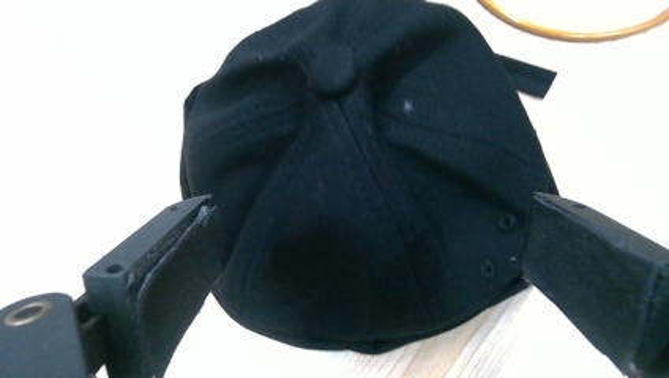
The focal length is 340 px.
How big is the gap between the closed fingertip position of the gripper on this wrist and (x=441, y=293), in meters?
0.06

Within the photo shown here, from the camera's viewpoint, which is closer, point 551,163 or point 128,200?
point 551,163

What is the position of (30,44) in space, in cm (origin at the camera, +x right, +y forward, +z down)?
(-26.1, 29.2, -12.4)

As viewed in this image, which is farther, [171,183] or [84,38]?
[84,38]

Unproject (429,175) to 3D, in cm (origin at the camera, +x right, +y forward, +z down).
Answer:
(3.8, 13.6, -0.5)

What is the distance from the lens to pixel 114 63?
0.891ft

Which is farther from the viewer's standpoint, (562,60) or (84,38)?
(84,38)

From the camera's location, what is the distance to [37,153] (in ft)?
0.84

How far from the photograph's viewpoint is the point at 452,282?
148 mm

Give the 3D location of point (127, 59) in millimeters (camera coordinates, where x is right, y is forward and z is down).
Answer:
(-166, 271, -104)

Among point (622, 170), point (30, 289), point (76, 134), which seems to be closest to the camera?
point (622, 170)

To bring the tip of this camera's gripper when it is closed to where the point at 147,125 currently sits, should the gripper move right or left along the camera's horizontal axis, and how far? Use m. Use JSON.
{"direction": "left", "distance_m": 0.146}

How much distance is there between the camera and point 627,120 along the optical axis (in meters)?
0.20

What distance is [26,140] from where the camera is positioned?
0.854 ft

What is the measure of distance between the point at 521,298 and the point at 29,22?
0.44m

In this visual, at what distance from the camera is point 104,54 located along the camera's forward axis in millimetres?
276

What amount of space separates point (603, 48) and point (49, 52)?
1.372 feet

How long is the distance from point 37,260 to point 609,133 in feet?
1.22

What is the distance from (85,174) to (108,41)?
0.12 m

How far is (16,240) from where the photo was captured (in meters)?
0.23

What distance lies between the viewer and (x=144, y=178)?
0.23 m

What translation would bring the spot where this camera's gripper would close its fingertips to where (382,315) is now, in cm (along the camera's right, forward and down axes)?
(1.1, 3.6, 4.8)

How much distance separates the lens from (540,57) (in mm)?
222

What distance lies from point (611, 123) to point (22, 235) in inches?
15.28

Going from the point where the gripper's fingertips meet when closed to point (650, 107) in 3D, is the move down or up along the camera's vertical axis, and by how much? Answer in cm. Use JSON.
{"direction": "up", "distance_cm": 5.6}

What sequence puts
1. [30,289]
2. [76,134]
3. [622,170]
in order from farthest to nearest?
[76,134]
[30,289]
[622,170]

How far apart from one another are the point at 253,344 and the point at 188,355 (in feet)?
0.13
